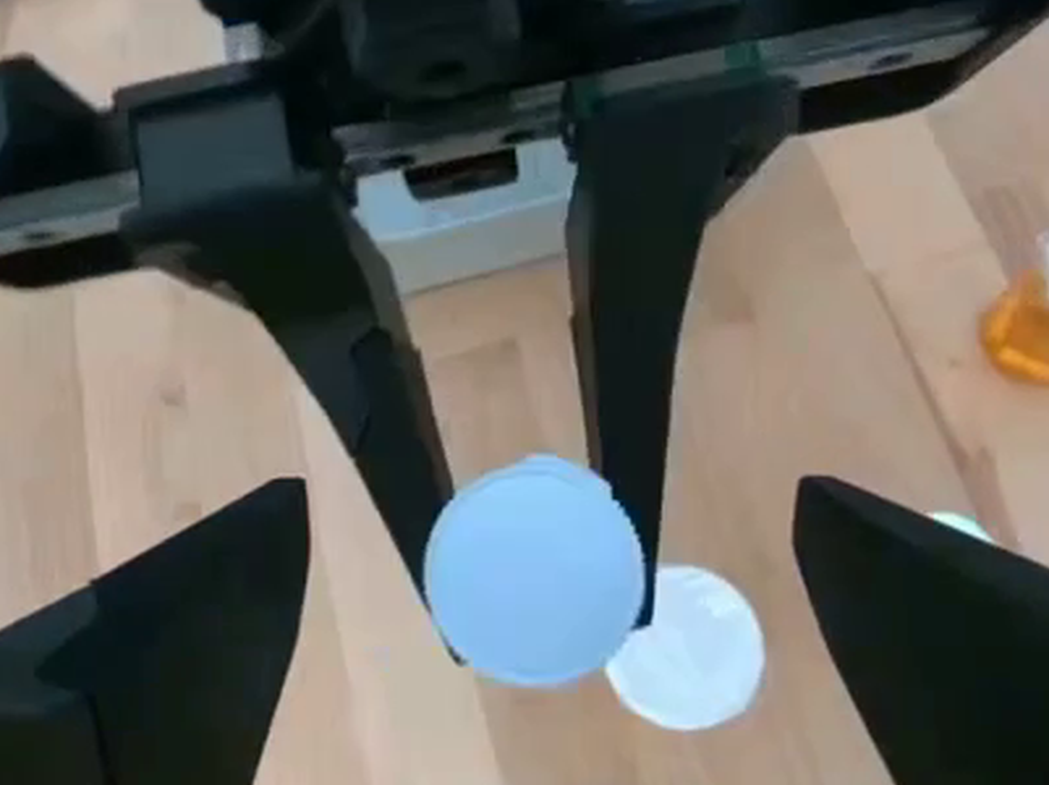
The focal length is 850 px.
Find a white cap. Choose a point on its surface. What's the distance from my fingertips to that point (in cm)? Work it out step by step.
Where the fingertips would meet: pixel (558, 519), depth ≈ 11.0 cm
White cap: pixel (689, 652), depth ≈ 23.7 cm
Forward = object depth − fingertip depth = 23.7 − 11.0 = 12.7 cm
Right of the fingertips ≈ 4.9 cm
Down from the fingertips ≈ 6.0 cm
Straight-line distance = √(forward² + right² + down²) = √(12.7² + 4.9² + 6.0²) = 14.9 cm
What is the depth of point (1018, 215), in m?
0.328
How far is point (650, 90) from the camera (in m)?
0.122
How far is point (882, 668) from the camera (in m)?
0.088
